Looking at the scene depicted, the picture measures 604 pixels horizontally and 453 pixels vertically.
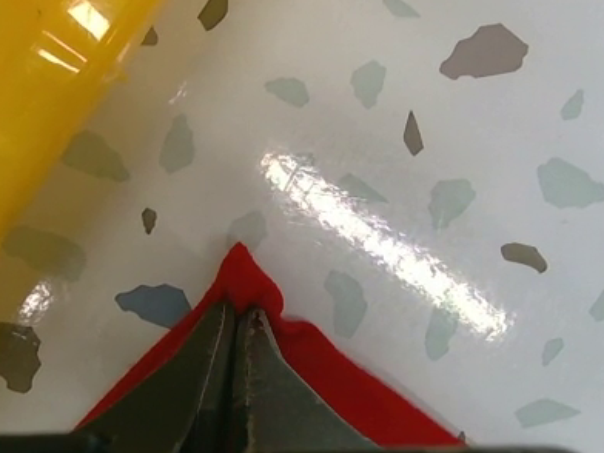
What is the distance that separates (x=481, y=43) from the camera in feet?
0.494

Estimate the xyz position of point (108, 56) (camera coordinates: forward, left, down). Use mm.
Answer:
(82, 27, -24)

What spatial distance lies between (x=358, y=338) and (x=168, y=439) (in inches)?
3.60

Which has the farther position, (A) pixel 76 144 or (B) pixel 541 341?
(B) pixel 541 341

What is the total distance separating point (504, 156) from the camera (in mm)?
156

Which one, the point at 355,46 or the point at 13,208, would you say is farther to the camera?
the point at 355,46

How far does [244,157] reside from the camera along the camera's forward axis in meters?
0.147

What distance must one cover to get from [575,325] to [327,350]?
2.72 inches

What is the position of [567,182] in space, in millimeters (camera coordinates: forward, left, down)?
(160, -69, -12)

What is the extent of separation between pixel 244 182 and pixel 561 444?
4.57 inches

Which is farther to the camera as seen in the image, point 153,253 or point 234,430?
point 153,253

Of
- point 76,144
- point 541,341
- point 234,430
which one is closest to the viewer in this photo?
point 234,430

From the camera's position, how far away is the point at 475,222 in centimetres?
15.8

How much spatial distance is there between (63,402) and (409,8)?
0.429ft

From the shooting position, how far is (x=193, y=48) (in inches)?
5.53

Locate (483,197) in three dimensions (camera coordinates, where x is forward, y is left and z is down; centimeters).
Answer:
(15.7, -4.6, -0.7)

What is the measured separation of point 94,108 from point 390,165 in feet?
0.241

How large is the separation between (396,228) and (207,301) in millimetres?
51

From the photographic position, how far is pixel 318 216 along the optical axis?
15.2cm

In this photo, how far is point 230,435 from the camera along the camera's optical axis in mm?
80

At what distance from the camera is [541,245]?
0.162 meters

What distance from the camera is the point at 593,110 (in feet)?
0.518

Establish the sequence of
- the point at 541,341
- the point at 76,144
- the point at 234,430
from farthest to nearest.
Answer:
1. the point at 541,341
2. the point at 76,144
3. the point at 234,430
